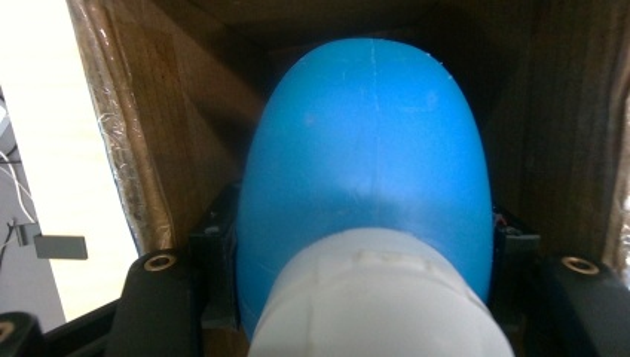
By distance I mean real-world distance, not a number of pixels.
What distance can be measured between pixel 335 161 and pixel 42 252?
33.4 cm

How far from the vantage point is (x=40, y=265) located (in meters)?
0.295

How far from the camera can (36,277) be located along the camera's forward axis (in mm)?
299

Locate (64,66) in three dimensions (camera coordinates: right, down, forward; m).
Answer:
(-0.191, -0.086, 0.244)

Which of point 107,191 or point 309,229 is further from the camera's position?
point 107,191

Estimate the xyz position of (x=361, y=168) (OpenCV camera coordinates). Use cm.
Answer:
(0.9, -0.2, 6.4)

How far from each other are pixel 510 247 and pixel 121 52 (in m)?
0.087

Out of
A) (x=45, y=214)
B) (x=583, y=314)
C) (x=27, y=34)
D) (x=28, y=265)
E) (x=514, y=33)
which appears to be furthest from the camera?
(x=28, y=265)

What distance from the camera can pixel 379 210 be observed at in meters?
0.064

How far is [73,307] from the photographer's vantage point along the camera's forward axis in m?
0.295

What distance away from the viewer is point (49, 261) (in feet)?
0.960

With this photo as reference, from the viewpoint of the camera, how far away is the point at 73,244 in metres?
0.279

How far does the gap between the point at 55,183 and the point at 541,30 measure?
1.095ft

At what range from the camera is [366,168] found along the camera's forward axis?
64 mm

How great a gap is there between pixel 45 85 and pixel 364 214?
29.8cm

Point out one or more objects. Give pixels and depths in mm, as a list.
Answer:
- blue bottle (367,156): 64 mm

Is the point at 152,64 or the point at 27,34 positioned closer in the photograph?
the point at 152,64

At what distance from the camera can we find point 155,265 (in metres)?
0.065
